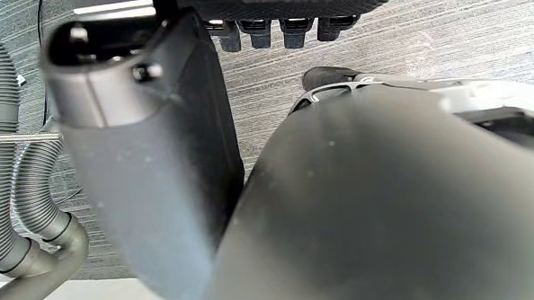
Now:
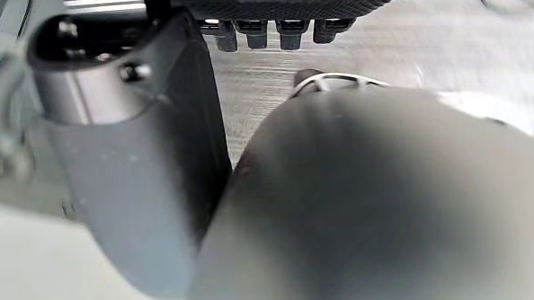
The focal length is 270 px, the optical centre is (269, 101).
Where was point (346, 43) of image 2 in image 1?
hidden
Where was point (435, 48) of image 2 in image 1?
[433, 3]
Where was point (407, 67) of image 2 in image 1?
[410, 32]
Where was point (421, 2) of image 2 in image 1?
out of view
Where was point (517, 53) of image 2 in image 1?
out of view
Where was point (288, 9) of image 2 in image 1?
on the gripper
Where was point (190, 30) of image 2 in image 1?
on the gripper
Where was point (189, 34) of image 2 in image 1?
on the gripper
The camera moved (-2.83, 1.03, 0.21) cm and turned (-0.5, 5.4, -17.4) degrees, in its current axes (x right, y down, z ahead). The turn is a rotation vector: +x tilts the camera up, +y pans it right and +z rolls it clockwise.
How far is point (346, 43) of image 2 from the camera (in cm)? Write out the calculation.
In image 1: hidden, so can't triangulate
Depth by eye ≈ 59.4 cm
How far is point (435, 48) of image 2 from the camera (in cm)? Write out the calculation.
In image 1: (433, 3)
Lens distortion: small
Without the rotation = (433, 3) rotated by (0.5, -5.4, 17.4) degrees = (421, 53)
Parallax in x = 421 - 435 = -14 px
Pixels from centre = 421 - 269 = 152 px
Depth = (focal length × move right - pixels from centre × move ahead) / parallax = (270 × (-2.83) - 152 × 0.21) / (-14) = (-764.1 - 31.92) / (-14) = -796.02 / (-14) = 56.9 cm
